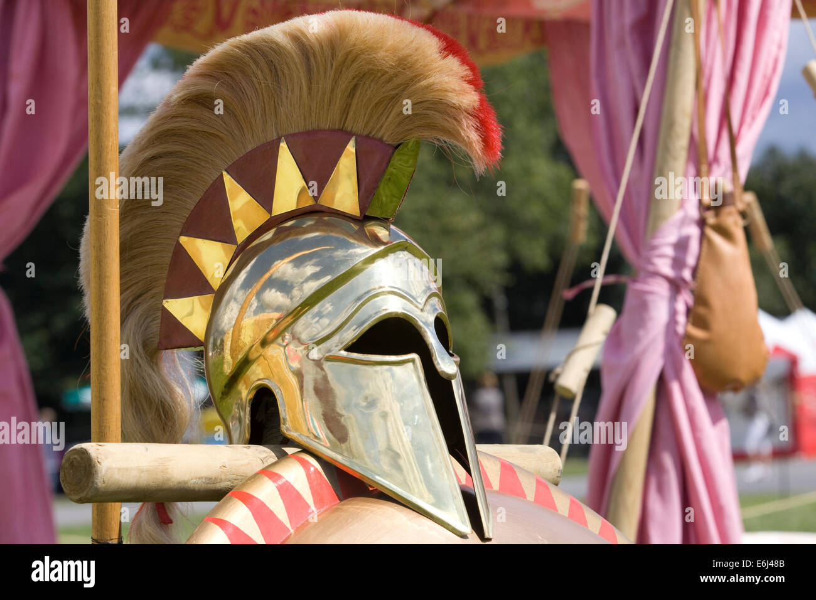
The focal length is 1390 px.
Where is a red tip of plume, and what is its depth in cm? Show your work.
Position in the image: (478, 84)
Opposite edges: (426, 24), (499, 157)
Apparent size = sqrt((499 - 426)^2 + (157 - 24)^2) = 152 px
Real size ≈ 14.7 cm
Depth = focal length * real size / apparent size = 1390 * 14.7 / 152 = 134.4 cm
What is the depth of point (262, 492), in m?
1.175
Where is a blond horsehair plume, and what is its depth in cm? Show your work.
Position in the image: (252, 117)
Opposite edges: (125, 435), (402, 23)
Apparent size = sqrt((402 - 125)^2 + (435 - 23)^2) = 496 px
Real size ≈ 47.7 cm
Depth = focal length * real size / apparent size = 1390 * 47.7 / 496 = 133.7 cm
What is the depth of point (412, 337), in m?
1.297
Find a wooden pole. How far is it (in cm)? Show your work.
Position in the image: (214, 471)
Opposite edges: (59, 475), (557, 455)
Apparent size = sqrt((557 - 59)^2 + (475 - 455)^2) = 498 px
Real size ≈ 41.0 cm
Depth = focal length * real size / apparent size = 1390 * 41.0 / 498 = 114.4 cm
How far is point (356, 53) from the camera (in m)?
1.310
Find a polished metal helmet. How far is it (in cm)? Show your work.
Position in the image: (331, 327)
Opposite edges: (230, 167), (459, 533)
Apparent size = sqrt((459 - 230)^2 + (533 - 167)^2) = 432 px
Real size ≈ 39.6 cm
Depth = focal length * real size / apparent size = 1390 * 39.6 / 432 = 127.4 cm
